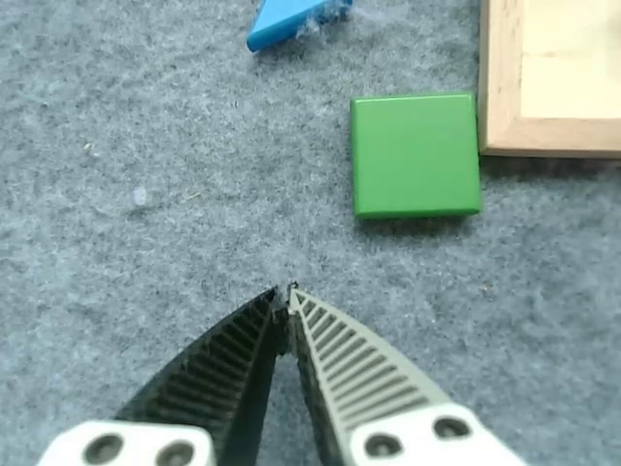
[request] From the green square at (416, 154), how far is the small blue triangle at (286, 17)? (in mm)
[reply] roughly 56 millimetres
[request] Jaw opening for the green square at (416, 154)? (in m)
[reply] roughly 0.035 metres
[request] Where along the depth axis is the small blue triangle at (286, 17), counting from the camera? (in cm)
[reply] roughly 13.0 centimetres
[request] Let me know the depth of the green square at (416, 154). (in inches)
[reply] roughly 4.9 inches
